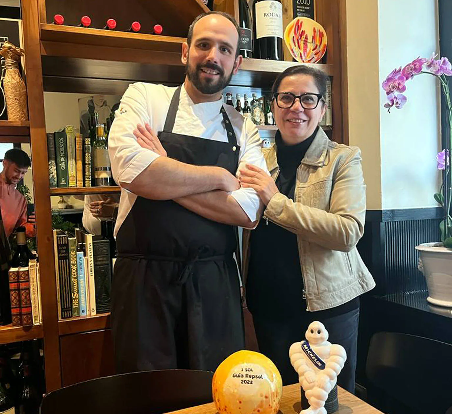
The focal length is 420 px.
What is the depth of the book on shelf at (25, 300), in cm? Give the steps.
Edges: (23, 267), (27, 325)
Physical size ~ 21.2 cm
Size in the image = sqrt((27 - 23)**2 + (325 - 267)**2) = 58 px
Depth = focal length * physical size / size in the image = 420 * 21.2 / 58 = 153.5 cm
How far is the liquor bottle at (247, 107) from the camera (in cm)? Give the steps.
Edges: (245, 93), (247, 117)
Physical size ~ 11.5 cm
Size in the image = sqrt((247 - 245)**2 + (117 - 93)**2) = 24 px
Depth = focal length * physical size / size in the image = 420 * 11.5 / 24 = 201.2 cm
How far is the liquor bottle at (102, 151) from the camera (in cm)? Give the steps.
Edges: (98, 124), (106, 186)
Physical size ~ 24.6 cm
Size in the image = sqrt((106 - 98)**2 + (186 - 124)**2) = 63 px
Depth = focal length * physical size / size in the image = 420 * 24.6 / 63 = 164.0 cm
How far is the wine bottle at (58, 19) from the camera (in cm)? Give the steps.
Edges: (53, 19), (64, 19)
Physical size ~ 4.0 cm
Size in the image = 64 - 53 = 11 px
Depth = focal length * physical size / size in the image = 420 * 4.0 / 11 = 152.7 cm
